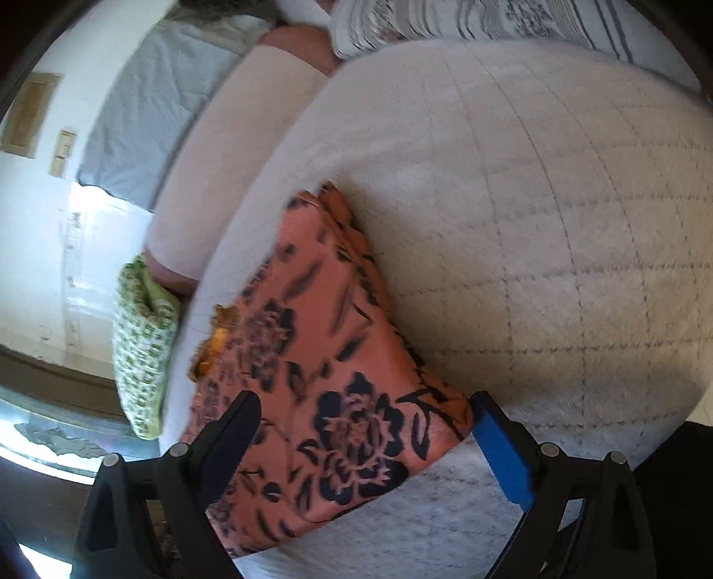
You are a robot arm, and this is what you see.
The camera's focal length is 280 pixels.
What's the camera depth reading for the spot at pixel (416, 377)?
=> 0.120 meters
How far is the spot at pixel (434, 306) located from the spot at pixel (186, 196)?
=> 0.653 meters
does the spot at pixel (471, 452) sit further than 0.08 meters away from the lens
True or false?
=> True
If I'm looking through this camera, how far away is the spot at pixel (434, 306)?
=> 0.165 meters
